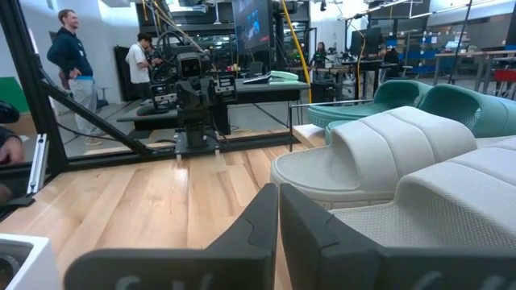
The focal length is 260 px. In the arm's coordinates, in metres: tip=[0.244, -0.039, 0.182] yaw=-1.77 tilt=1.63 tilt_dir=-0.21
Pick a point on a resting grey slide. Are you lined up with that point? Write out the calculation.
Resting grey slide: at (450, 209)
Spot straight below the gripper: below the picture
Offset right in the picture ~ 0.060 m
Offset up in the picture ~ -0.016 m (measured in the arm's xy plane; from this camera angle, the point appears above the landing spot)
Picture right, in the arm's axes = (cos(yaw), sin(yaw)) = (cos(-1.77), sin(-1.77)) = (-0.198, -0.980)
Picture up, in the arm's axes = (-sin(yaw), cos(yaw)) = (0.980, -0.198)
Move = offset right * picture right + offset up * picture up = 0.060 * (-0.198, -0.980) + (-0.016) * (0.980, -0.198) = (-0.028, -0.056) m
Target = tip + move = (0.244, -0.039) + (-0.028, -0.056) = (0.216, -0.095) m
Length of the move = sqrt((-0.028)**2 + (-0.056)**2) = 0.063 m
Lined up (within 0.02 m)? 0.063 >= 0.02, so no
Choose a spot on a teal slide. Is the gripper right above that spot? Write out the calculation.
Teal slide: at (400, 93)
Spot straight below the gripper: below the picture
Offset right in the picture ~ 0.205 m
Offset up in the picture ~ 0.292 m
Picture right, in the arm's axes = (cos(yaw), sin(yaw)) = (cos(-1.77), sin(-1.77)) = (-0.198, -0.980)
Picture up, in the arm's axes = (-sin(yaw), cos(yaw)) = (0.980, -0.198)
Move = offset right * picture right + offset up * picture up = 0.205 * (-0.198, -0.980) + 0.292 * (0.980, -0.198) = (0.246, -0.259) m
Target = tip + move = (0.244, -0.039) + (0.246, -0.259) = (0.490, -0.298) m
Length of the move = sqrt(0.246**2 + (-0.259)**2) = 0.357 m
Lined up (within 0.02 m)? 0.357 >= 0.02, so no
